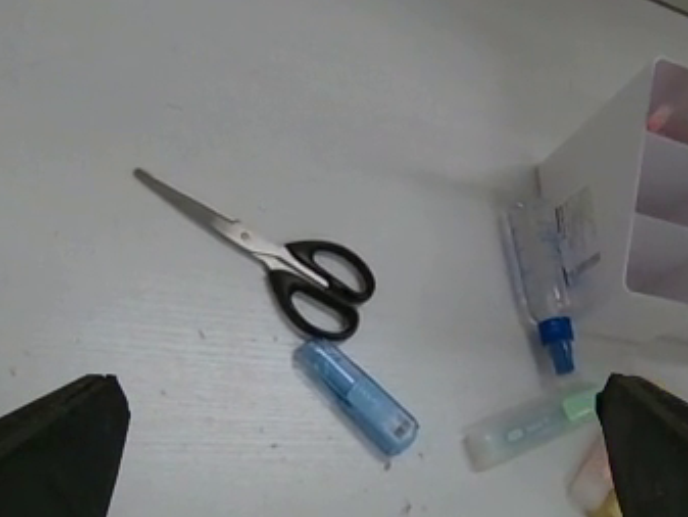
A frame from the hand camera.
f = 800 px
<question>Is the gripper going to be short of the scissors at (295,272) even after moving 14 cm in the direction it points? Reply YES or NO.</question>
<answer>YES</answer>
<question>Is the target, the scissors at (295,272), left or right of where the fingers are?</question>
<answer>Left</answer>
